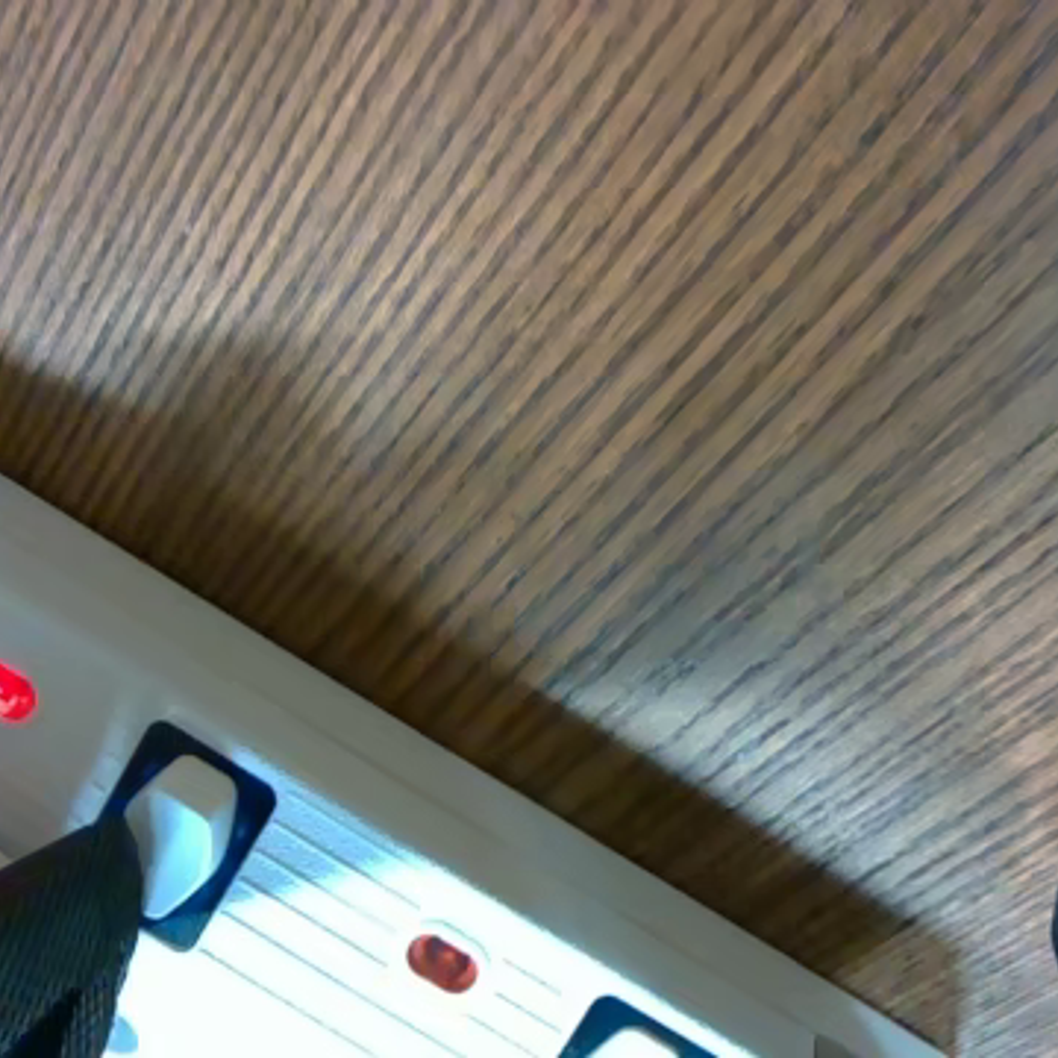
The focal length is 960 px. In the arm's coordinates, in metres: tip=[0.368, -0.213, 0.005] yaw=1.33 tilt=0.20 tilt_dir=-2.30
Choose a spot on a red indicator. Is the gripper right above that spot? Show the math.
Red indicator: at (4, 695)
Going straight down, the gripper lands at: (624, 780)
Offset right in the image: about -0.063 m
Offset up in the image: about 0.014 m
Image right, in the arm's axes = (cos(yaw), sin(yaw)) = (cos(1.33), sin(1.33)) = (0.238, 0.971)
Image up, in the arm's axes = (-sin(yaw), cos(yaw)) = (-0.971, 0.238)
Move = offset right * image right + offset up * image up = -0.063 * (0.238, 0.971) + 0.014 * (-0.971, 0.238) = (-0.029, -0.058) m
New position = tip + move = (0.368, -0.213) + (-0.029, -0.058) = (0.339, -0.271) m
Length of the move = sqrt((-0.029)^2 + (-0.058)^2) = 0.065 m
Lined up (within 0.02 m)? 0.065 >= 0.02, so no
